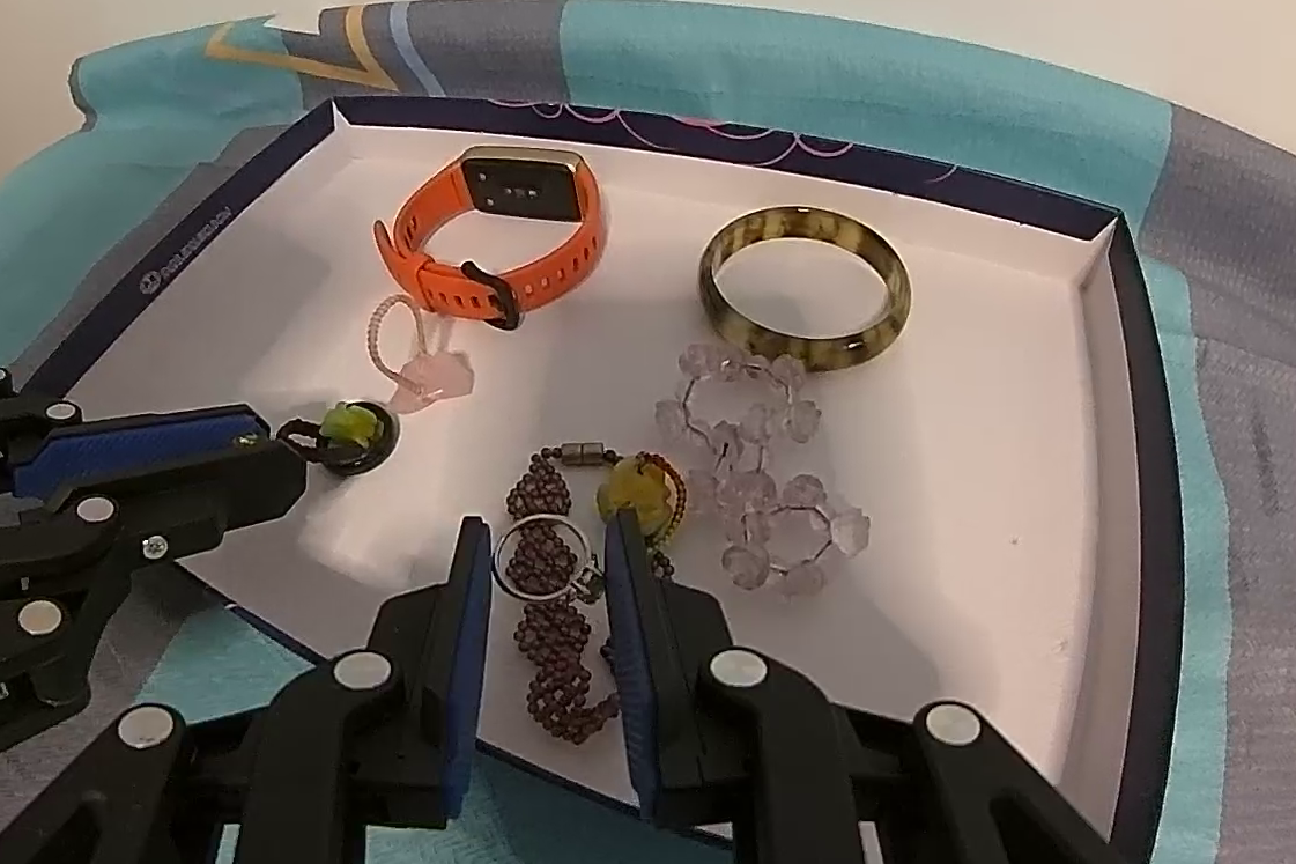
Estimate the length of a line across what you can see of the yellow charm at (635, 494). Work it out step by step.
True size ≈ 1.6 cm
Endpoints: (604, 482), (673, 509)
Size in pixels = √((673 - 604)² + (509 - 482)²) = 74 px
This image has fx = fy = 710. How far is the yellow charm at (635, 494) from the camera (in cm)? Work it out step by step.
Depth = focal length · true size / size in pixels = 710 · 1.6 / 74 = 15.4 cm
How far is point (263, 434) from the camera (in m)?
0.152
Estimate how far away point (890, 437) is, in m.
0.158
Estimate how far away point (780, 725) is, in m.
0.067
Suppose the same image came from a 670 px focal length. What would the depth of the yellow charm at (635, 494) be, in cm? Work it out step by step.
Depth = focal length · true size / size in pixels = 670 · 1.6 / 74 = 14.5 cm
